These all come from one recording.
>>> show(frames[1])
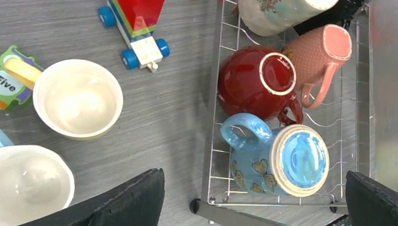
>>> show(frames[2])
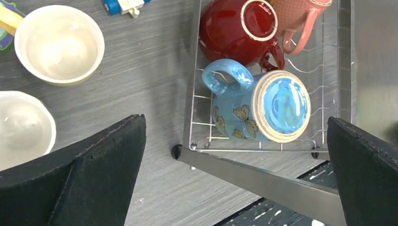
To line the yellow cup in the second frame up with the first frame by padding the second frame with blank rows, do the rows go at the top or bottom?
top
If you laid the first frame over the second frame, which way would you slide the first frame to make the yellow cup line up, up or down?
up
